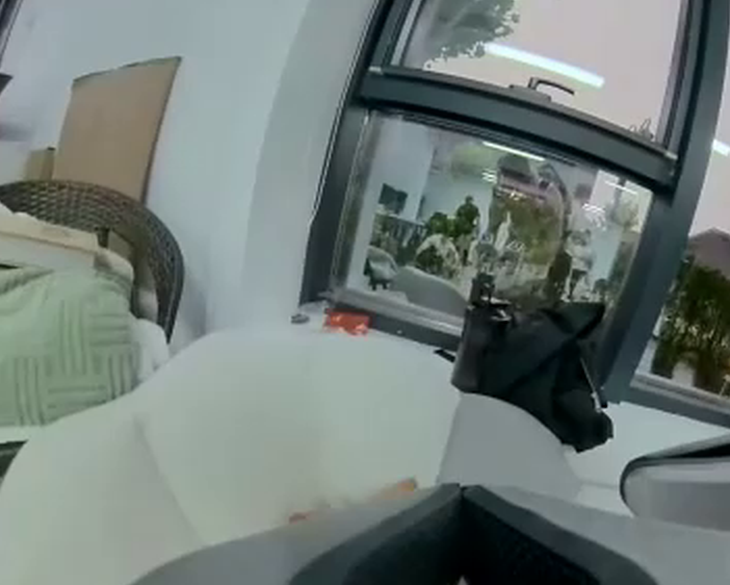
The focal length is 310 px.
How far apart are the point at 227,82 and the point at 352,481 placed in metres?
0.799

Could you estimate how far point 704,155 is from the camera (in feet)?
1.609

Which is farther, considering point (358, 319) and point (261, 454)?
point (358, 319)

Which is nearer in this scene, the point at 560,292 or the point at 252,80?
the point at 252,80

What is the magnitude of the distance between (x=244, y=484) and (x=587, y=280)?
94.6cm

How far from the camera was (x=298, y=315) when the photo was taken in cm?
88.4

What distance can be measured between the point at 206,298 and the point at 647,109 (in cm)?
122.4

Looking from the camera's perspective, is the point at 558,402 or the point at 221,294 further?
the point at 221,294

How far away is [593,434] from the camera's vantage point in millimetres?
404

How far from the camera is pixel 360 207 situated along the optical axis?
3.308 ft

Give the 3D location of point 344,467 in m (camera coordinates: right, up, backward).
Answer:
(-0.039, -0.243, -0.411)

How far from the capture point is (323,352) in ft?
1.545

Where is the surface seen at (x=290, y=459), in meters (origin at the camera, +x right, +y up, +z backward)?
(-0.108, -0.214, -0.391)

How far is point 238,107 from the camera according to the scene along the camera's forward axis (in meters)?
0.629

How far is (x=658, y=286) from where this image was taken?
1.924 ft

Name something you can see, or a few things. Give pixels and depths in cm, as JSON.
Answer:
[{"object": "white backrest", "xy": [279, 415], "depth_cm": 40.6}]

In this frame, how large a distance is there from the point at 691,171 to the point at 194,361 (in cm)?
111.6

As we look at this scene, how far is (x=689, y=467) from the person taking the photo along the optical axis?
2.48 inches
